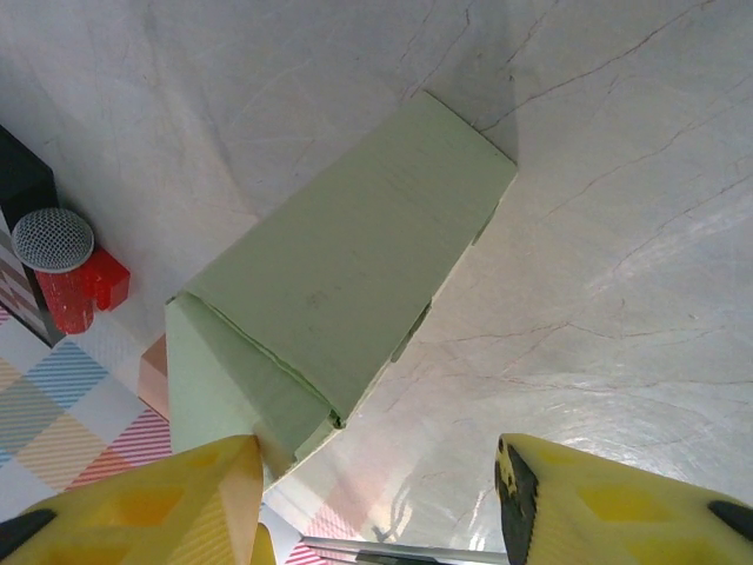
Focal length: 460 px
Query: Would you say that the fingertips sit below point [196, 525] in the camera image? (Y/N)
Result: N.
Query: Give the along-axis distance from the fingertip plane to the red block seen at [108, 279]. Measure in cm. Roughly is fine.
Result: Around 27 centimeters.
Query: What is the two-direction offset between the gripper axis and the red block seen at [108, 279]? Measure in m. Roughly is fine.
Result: 0.22 meters left, then 0.09 meters down.
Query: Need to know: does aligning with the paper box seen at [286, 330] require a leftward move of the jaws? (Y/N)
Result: Y.
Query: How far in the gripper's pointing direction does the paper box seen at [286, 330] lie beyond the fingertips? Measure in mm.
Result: Around 12 millimeters.
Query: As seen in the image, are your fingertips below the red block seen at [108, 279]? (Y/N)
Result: Y.
